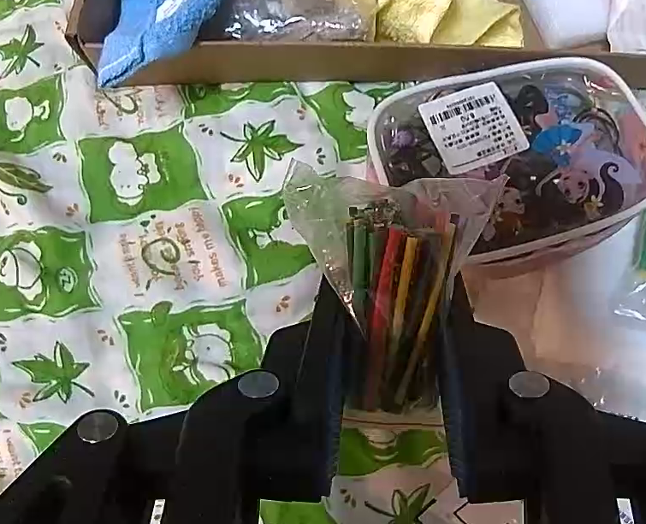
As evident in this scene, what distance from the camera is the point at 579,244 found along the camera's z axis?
0.148 meters

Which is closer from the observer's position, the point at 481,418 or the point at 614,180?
the point at 481,418

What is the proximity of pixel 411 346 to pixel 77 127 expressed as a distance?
0.155 m

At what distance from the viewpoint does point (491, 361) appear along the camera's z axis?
3.56 inches

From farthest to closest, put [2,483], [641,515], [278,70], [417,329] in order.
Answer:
[278,70]
[2,483]
[417,329]
[641,515]

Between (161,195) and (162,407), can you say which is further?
(161,195)

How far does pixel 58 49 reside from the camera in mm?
202

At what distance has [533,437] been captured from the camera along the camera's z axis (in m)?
0.073

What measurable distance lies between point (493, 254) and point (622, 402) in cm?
7.8

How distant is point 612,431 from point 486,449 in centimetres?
2.1

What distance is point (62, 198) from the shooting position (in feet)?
0.579

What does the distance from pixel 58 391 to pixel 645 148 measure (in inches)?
8.18

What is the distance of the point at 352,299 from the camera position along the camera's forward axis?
0.339ft

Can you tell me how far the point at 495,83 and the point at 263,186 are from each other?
0.090 m

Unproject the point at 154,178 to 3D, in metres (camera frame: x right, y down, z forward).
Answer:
(-0.062, -0.028, 0.184)

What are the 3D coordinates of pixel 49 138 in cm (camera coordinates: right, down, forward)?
(-10.9, -4.3, 18.5)

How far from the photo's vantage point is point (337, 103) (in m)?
0.198

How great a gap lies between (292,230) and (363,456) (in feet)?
0.261

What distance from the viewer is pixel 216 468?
0.069 m

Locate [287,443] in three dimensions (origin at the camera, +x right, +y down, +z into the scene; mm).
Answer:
(-6, 28, 78)

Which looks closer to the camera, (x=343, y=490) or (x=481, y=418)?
(x=481, y=418)

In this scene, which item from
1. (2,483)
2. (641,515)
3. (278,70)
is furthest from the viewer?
(278,70)

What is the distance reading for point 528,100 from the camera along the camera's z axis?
0.161 meters
